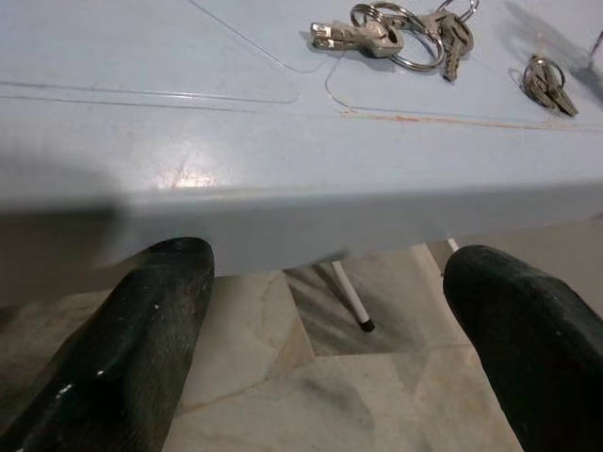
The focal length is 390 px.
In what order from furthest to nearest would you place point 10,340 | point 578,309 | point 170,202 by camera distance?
point 10,340 > point 170,202 > point 578,309

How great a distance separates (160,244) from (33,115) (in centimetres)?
3.9

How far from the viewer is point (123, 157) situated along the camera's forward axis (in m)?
0.088

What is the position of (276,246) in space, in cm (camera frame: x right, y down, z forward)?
(-0.9, 0.7, 11.6)

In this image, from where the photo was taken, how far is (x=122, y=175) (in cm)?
8.5

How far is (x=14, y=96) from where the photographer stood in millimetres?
85

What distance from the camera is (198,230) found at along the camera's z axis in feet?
0.317

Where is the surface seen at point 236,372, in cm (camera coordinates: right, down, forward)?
(-14.5, 31.1, 80.4)

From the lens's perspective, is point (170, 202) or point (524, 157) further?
point (524, 157)

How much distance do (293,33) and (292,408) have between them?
798 mm

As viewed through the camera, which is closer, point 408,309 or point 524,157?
point 524,157

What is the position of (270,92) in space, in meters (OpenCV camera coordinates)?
(-0.011, -0.043, 0.124)

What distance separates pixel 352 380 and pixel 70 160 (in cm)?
88.6

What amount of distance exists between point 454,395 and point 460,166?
965mm

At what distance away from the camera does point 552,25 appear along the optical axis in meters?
0.290

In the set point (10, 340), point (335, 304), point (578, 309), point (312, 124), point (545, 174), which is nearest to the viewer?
point (578, 309)

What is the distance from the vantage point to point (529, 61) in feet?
0.755

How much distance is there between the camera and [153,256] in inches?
3.41

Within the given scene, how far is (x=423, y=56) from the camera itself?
18.5cm

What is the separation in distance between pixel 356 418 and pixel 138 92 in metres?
0.876

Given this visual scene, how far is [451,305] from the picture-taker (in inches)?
3.91

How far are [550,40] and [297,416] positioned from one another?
772 mm
